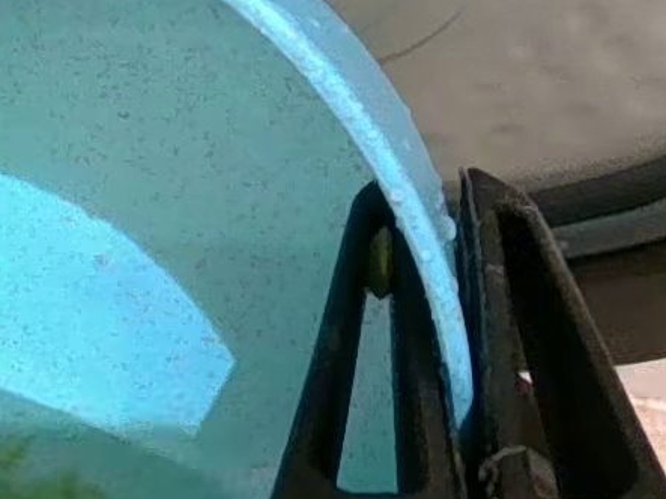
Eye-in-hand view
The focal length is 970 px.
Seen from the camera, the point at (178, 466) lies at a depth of 17.8 centimetres.
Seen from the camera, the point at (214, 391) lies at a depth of 17.7 centimetres.
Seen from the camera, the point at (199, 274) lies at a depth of 17.1 centimetres.
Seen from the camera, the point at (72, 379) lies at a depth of 17.8 centimetres.
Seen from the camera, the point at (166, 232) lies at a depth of 17.0 centimetres.
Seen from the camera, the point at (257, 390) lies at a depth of 17.4 centimetres.
